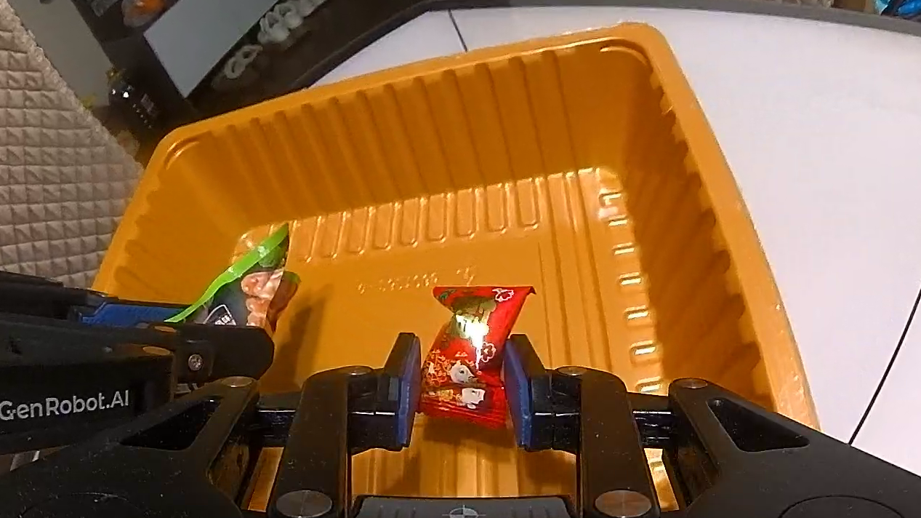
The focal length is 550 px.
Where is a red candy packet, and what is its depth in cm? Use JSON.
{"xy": [461, 385], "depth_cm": 13.6}
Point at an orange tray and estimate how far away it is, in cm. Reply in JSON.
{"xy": [566, 168], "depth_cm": 27.0}
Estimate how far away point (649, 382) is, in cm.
19.3
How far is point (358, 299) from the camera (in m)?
0.255
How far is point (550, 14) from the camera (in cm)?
37.9
